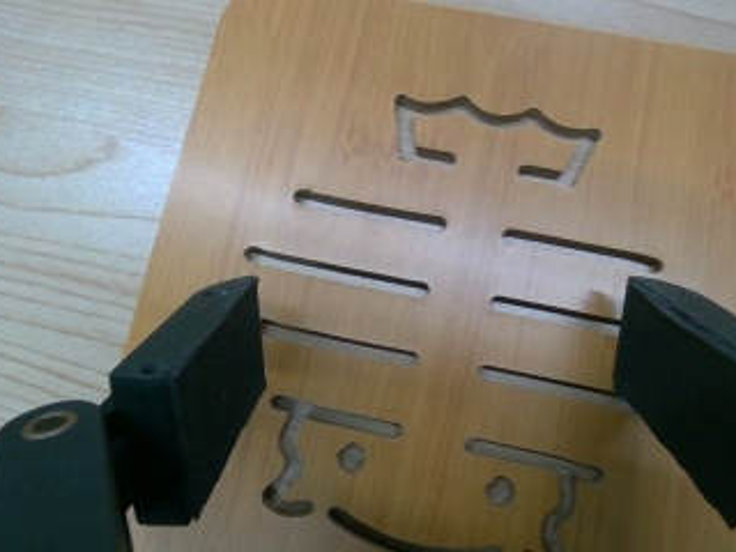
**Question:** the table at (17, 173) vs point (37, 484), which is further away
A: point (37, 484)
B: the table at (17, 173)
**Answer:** B

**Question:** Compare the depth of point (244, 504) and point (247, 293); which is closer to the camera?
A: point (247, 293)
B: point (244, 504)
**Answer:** A

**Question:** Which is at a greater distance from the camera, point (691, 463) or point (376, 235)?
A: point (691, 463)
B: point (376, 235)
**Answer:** B

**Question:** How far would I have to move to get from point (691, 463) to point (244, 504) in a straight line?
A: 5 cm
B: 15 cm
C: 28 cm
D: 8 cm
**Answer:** D

